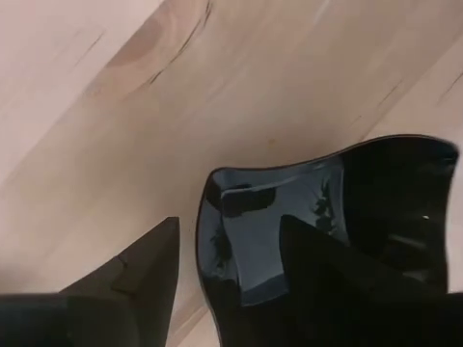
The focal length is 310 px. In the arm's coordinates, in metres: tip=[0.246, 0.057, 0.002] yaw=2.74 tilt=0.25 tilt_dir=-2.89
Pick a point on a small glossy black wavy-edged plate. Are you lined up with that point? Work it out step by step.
Small glossy black wavy-edged plate: pixel (358, 215)
Where the gripper would land: (226, 219)
Error right in the image ≈ 0.052 m
Error up in the image ≈ 0.000 m
Image right, in the arm's axes = (cos(yaw), sin(yaw)) = (cos(2.74), sin(2.74)) = (-0.920, 0.391)
Image up, in the arm's axes = (-sin(yaw), cos(yaw)) = (-0.391, -0.920)
Move = error right · image right + error up · image up = 0.052 · (-0.920, 0.391) + 0.000 · (-0.391, -0.920) = (-0.048, 0.020) m
New position = tip + move = (0.246, 0.057) + (-0.048, 0.020) = (0.198, 0.077) m
Length of the move = √((-0.048)² + 0.020²) = 0.052 m
Lined up (within 0.02 m)? 0.052 ≥ 0.02, so no
